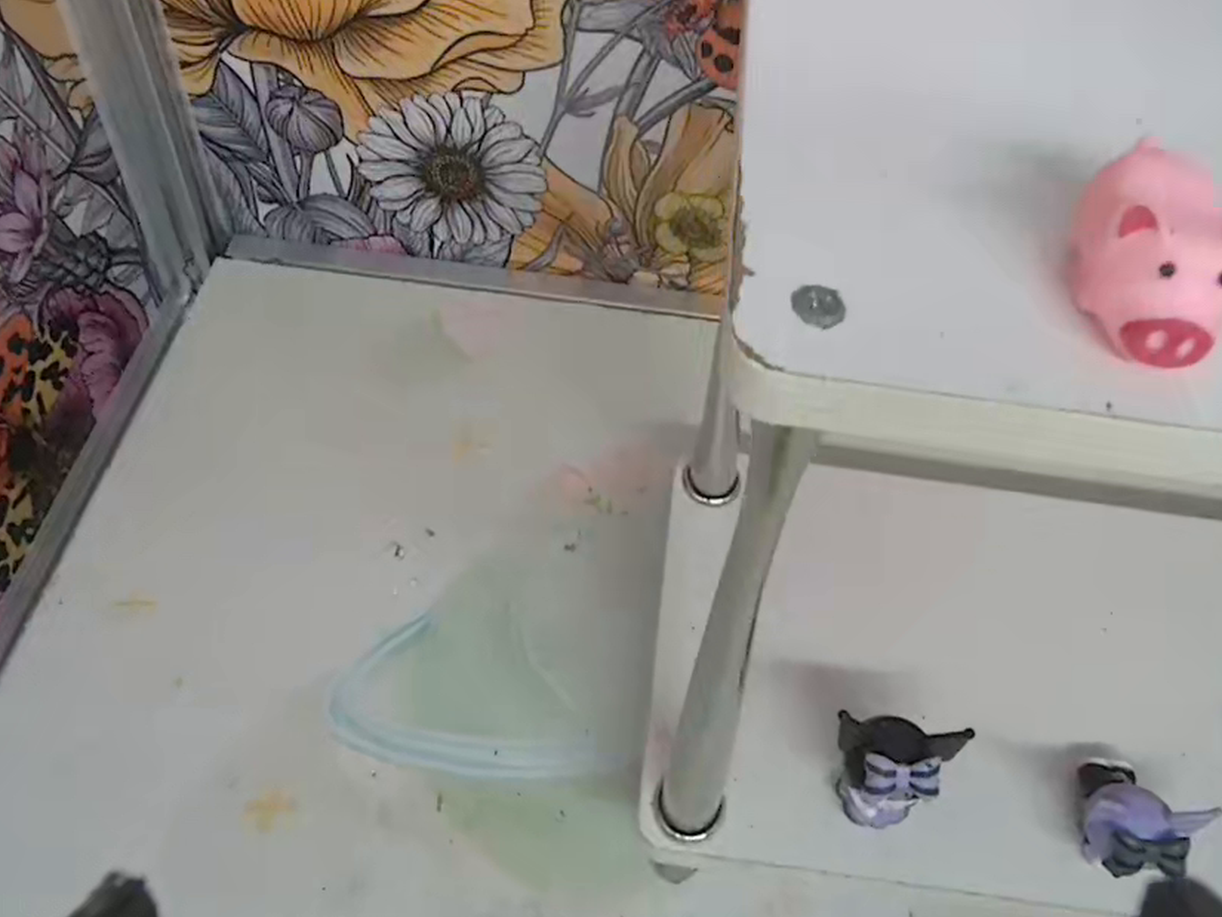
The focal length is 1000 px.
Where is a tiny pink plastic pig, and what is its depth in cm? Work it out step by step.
Position in the image: (1160, 257)
Edges: (1107, 337), (1207, 174)
Apparent span = √((1207 - 1107)² + (337 - 174)²) = 191 px
Real span ≈ 3.8 cm
Distance = focal length · real span / apparent span = 1000 · 3.8 / 191 = 19.9 cm
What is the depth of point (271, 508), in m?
0.575
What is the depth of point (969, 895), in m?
0.416
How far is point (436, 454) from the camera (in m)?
0.608
